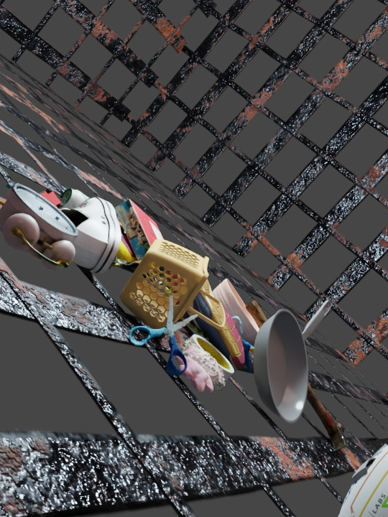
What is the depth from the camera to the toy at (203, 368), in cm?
99.4
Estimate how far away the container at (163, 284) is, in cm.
108.7
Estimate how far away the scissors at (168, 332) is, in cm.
95.5
